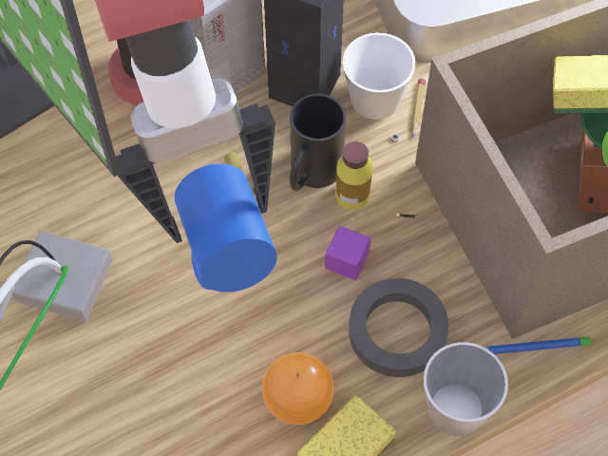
Query: For this image, determine the depth of the pencil @ column 418, row 104. (Unit: cm) Reply in plain English.
Result: Along the camera's viewing axis, the pencil @ column 418, row 104 is 150 cm out.
Query: In this picture, how far from the camera is the pen @ column 540, row 345 (cm)? Reply in plain English.
Result: The pen @ column 540, row 345 appears at a camera distance of 134 cm.
Query: Would you say the bottle @ column 353, row 176 lies more than 190 cm from where the camera is?
Result: no
